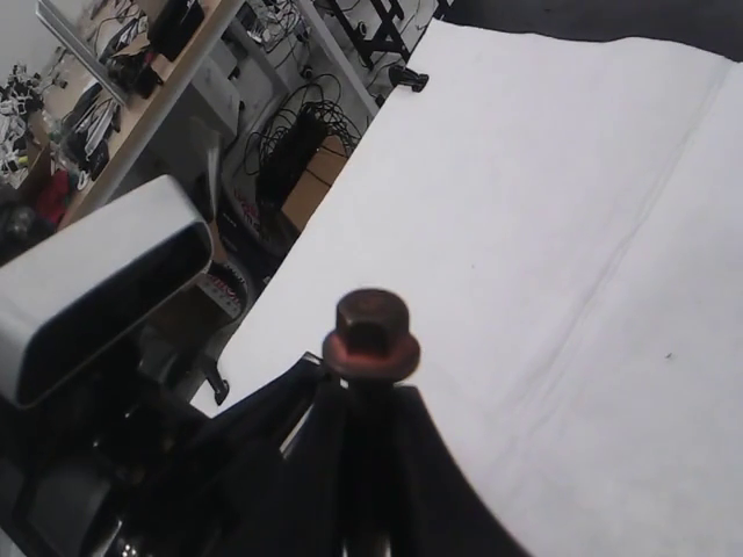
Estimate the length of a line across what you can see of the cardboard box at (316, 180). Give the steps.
Actual size ≈ 28.9 cm
Edges: (290, 222), (340, 142)
Size in pixels = √((340 - 290)² + (222 - 142)²) = 94 px
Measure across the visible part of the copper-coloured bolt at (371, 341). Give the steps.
Actual size ≈ 1.5 cm
Edges: (370, 378), (374, 289)
Size in pixels = √((374 - 370)² + (378 - 289)²) = 89 px
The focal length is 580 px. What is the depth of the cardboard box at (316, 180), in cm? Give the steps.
Depth = focal length × actual size / size in pixels = 580 × 28.9 / 94 = 178.3 cm
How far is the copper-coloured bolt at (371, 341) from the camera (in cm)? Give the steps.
Depth = focal length × actual size / size in pixels = 580 × 1.5 / 89 = 9.8 cm
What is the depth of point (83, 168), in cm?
131.4
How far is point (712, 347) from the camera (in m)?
0.357
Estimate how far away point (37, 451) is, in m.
0.165
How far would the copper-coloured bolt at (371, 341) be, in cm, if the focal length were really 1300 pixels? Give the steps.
Depth = focal length × actual size / size in pixels = 1300 × 1.5 / 89 = 21.9 cm
